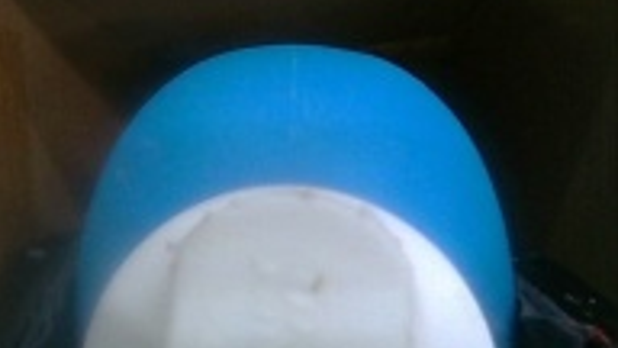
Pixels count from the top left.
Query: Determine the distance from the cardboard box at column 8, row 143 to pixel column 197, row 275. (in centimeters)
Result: 5.6
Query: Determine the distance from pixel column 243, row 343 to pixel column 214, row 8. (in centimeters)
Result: 10.6
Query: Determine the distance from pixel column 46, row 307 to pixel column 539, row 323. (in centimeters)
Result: 5.5
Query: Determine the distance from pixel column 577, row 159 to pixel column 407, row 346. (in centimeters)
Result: 7.9
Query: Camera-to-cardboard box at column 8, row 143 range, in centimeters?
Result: 10.5
